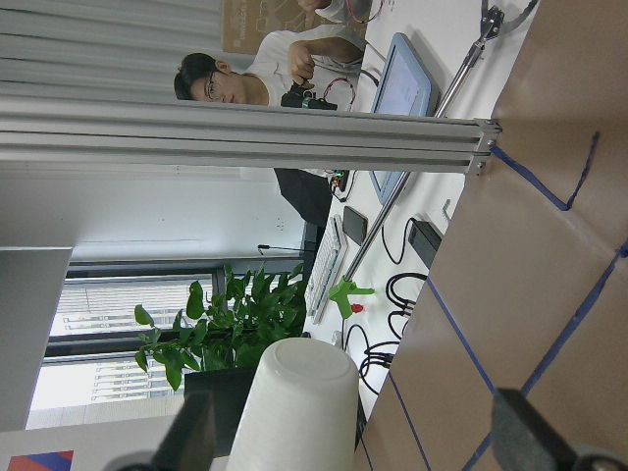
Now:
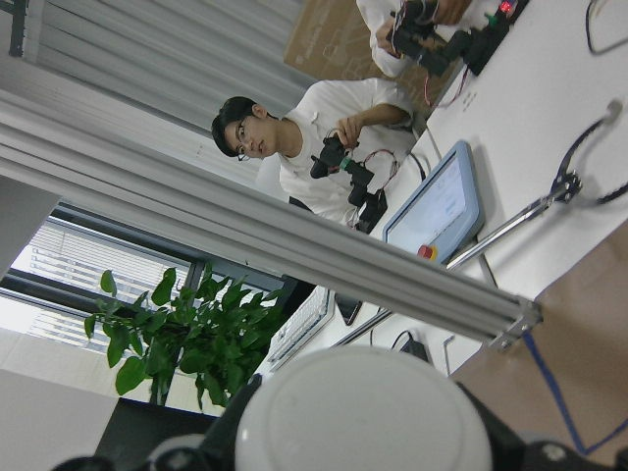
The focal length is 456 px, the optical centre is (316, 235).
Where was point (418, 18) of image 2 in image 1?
out of view
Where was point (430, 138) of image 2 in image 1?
[372, 50]
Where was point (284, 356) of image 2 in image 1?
[320, 304]
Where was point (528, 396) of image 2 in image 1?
[512, 196]
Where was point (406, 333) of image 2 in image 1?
[410, 220]
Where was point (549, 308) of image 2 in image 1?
[503, 118]
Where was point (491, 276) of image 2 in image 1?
hidden
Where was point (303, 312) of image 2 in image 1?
[321, 257]
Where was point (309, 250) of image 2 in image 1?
[281, 135]
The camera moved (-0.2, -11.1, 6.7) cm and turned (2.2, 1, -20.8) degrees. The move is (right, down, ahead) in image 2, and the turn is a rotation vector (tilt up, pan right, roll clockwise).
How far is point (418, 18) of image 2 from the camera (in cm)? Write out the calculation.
In image 1: out of view, so can't triangulate
Estimated depth ≈ 104.1 cm
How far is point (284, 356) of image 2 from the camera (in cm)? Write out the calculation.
In image 1: (320, 304)
Lens distortion: small
Without the rotation = (320, 304) rotated by (-2.2, -1, 20.8) degrees = (284, 317)
Shift in y = 317 - 356 = -39 px
Pixels from centre = 317 - 235 = 82 px
Depth = (focal length * move down - pixels from centre * move ahead) / shift = (456 * (-11.1) - 82 * 6.7) / (-39) = (-5061.6 - 549.4) / (-39) = -5611 / (-39) = 143.9 cm
